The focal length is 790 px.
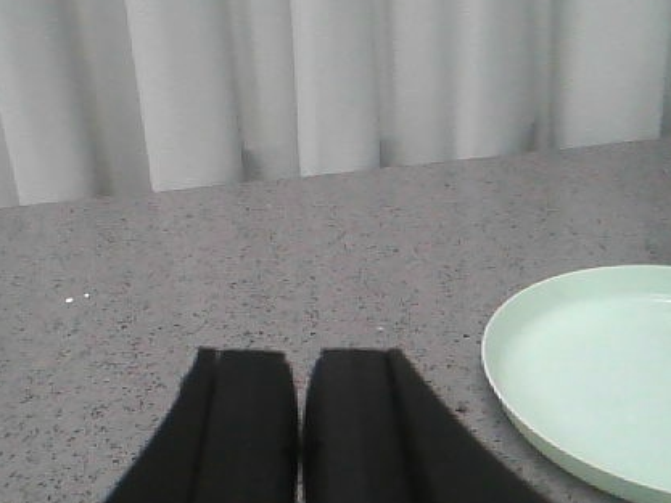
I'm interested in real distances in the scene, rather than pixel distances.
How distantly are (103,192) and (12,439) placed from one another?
355 mm

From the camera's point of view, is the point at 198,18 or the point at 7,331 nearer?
the point at 7,331

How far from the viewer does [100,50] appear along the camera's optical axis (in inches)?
26.25

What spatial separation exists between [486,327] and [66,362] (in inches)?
9.23

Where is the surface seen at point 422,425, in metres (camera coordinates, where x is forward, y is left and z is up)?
(0.092, -0.010, -0.020)

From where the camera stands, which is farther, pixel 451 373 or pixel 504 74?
pixel 504 74

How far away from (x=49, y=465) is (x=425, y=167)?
41.7 centimetres

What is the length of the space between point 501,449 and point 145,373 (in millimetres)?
193

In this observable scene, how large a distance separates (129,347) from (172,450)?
1.265 feet

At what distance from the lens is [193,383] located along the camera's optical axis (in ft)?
0.335

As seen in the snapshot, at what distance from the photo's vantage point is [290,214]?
24.20 inches

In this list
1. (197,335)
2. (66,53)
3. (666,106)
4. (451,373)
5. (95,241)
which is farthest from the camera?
(666,106)

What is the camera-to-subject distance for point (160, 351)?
45.1 centimetres

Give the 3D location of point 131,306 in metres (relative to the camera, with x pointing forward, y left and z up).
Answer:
(0.501, 0.131, -0.035)

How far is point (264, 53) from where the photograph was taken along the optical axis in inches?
26.71

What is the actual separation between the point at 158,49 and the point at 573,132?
37.3 cm

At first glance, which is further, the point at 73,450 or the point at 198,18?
the point at 198,18

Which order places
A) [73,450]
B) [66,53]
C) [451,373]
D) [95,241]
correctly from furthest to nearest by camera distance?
[66,53], [95,241], [451,373], [73,450]

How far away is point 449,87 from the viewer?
2.252 ft

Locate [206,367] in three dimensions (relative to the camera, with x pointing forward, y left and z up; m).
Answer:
(0.107, 0.017, -0.016)

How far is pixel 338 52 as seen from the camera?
650 millimetres

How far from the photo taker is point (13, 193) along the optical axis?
70.1 cm

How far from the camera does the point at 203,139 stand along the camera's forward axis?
674 mm
